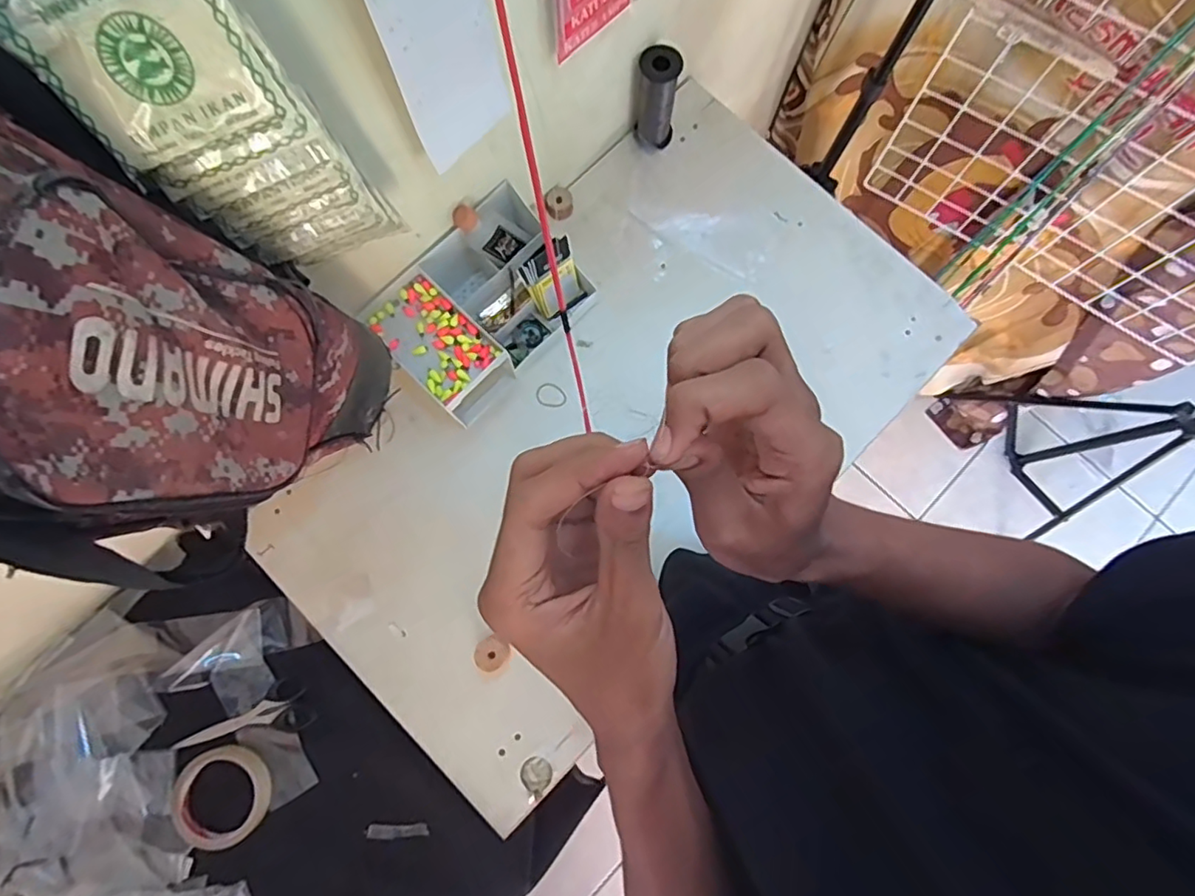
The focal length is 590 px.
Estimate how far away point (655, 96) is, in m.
0.701
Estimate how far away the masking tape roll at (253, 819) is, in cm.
62.1
